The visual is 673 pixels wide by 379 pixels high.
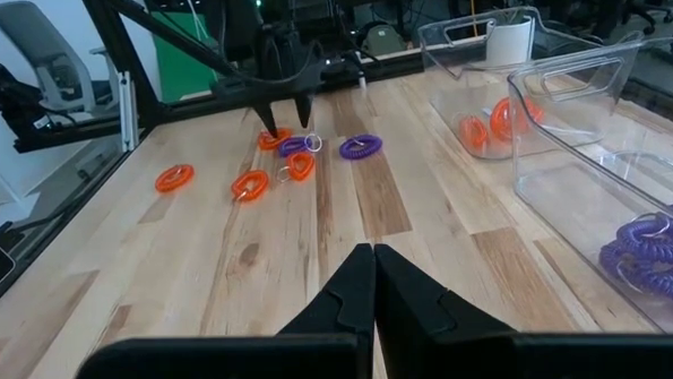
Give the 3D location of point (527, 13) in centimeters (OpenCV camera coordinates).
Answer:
(31.7, -29.2, 60.5)

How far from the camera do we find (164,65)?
2597mm

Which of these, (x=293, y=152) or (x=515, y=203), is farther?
(x=293, y=152)

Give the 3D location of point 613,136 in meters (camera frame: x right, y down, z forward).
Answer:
(0.310, -0.059, 0.404)

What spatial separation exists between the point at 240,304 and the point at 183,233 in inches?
5.71

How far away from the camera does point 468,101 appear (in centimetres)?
51.3

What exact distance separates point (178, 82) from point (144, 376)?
2942 millimetres

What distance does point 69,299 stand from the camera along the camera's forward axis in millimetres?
344

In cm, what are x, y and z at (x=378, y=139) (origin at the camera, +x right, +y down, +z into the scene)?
(5.7, -6.7, 49.7)

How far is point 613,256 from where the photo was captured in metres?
0.252

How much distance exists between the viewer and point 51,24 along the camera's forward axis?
2461 mm

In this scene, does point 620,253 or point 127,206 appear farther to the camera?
point 127,206

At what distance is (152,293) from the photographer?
331 millimetres

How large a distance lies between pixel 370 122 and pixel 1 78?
2.095 ft

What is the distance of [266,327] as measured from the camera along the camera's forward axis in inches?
10.82

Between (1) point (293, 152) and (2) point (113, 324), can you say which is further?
(1) point (293, 152)

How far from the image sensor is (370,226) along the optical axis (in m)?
0.352

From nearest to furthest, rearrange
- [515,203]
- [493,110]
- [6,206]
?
[515,203] → [493,110] → [6,206]

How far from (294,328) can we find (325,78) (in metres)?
0.707

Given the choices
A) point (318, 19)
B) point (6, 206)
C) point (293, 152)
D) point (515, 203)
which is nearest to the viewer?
point (515, 203)

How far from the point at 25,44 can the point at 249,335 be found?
312.4 centimetres

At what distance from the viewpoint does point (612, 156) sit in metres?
0.372

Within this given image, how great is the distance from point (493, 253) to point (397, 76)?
527 mm
